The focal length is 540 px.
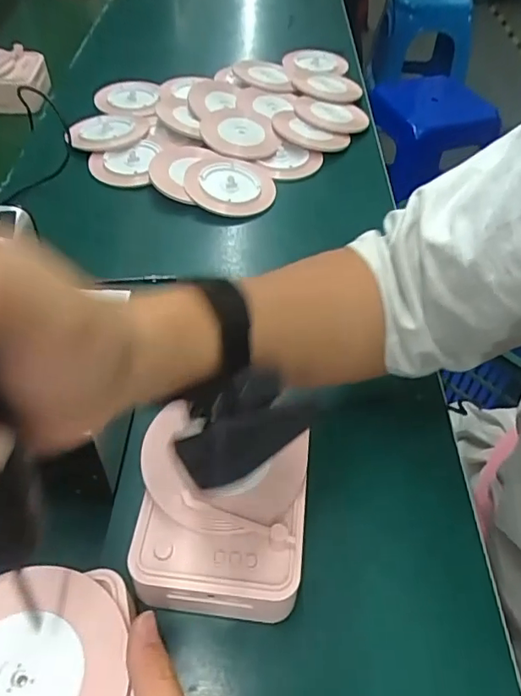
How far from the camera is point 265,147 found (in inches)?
25.44

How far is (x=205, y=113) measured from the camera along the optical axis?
2.218ft

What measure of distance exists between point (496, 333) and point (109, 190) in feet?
1.467

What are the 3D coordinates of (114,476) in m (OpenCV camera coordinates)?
(-0.096, 0.084, 0.357)

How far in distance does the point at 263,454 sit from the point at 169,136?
51.8cm

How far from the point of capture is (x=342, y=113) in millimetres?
724

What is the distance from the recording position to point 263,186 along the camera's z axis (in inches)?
23.92

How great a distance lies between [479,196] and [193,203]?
0.354 metres

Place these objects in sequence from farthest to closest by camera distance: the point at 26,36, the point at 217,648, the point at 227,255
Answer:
1. the point at 26,36
2. the point at 227,255
3. the point at 217,648

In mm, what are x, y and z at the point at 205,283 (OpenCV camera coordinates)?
(-26, -30, 253)

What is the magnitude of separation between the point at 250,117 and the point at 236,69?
99 millimetres

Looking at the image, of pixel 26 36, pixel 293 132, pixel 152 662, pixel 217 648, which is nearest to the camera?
pixel 152 662

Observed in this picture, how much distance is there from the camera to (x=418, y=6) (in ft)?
6.065

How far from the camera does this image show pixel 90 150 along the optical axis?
631 mm

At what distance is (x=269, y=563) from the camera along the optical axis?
308mm

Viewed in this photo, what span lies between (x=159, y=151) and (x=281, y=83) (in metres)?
0.232

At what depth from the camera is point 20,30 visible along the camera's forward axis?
1.220 metres

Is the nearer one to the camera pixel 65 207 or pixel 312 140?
pixel 65 207

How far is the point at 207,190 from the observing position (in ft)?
1.915

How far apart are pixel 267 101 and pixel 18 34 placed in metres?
0.854

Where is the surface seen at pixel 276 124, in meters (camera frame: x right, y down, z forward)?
(0.020, -0.274, 0.667)

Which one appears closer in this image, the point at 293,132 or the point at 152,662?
the point at 152,662

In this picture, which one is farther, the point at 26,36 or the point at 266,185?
the point at 26,36
